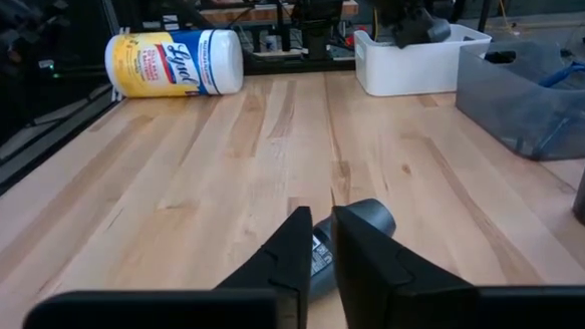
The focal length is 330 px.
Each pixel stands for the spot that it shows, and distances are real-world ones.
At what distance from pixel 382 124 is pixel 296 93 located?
18.2 cm

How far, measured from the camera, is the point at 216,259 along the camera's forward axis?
263 millimetres

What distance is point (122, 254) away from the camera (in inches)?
10.77

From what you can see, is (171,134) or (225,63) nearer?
(171,134)

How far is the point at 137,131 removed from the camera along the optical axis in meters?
0.48

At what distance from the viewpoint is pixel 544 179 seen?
32.3 cm

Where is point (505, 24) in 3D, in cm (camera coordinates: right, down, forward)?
(259.6, -170.9, 394.0)

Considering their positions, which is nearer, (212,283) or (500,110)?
(212,283)

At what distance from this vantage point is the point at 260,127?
0.46 metres

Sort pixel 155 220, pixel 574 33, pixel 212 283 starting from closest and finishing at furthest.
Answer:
pixel 212 283, pixel 155 220, pixel 574 33

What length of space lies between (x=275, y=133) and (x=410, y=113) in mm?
199

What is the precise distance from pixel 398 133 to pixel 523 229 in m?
0.19

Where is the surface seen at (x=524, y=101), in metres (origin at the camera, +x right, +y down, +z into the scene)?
(0.242, -0.065, 0.336)

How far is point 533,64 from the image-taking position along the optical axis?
467mm

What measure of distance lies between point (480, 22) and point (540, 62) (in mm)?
4060

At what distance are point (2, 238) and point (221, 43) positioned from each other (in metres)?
0.38

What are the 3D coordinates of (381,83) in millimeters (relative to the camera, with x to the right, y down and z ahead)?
(144, -130, 525)

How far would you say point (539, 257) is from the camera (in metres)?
0.24

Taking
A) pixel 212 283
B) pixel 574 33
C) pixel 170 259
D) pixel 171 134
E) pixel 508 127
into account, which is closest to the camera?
pixel 212 283

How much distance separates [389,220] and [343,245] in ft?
0.52

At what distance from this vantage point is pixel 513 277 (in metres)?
0.23

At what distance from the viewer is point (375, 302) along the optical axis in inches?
2.63

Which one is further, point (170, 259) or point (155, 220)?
point (155, 220)
